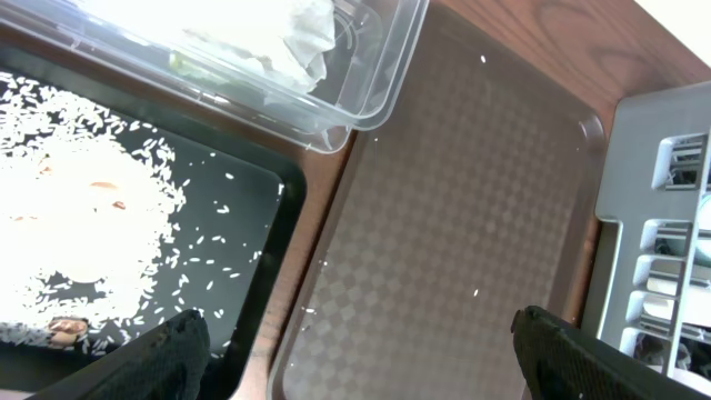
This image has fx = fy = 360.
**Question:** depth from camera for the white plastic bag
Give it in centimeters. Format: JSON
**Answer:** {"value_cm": 26.3}

